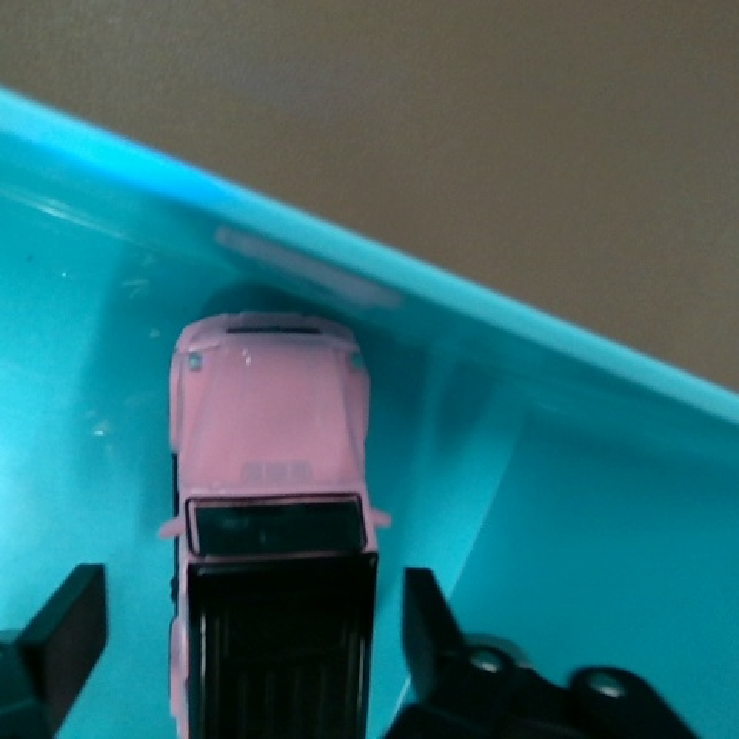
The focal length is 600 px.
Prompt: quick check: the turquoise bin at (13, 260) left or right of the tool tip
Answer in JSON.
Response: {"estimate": "left"}

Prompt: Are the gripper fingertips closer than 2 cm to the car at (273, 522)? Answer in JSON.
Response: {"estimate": false}

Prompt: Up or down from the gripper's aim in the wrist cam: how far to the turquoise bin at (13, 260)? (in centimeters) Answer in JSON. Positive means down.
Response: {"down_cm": -8.9}

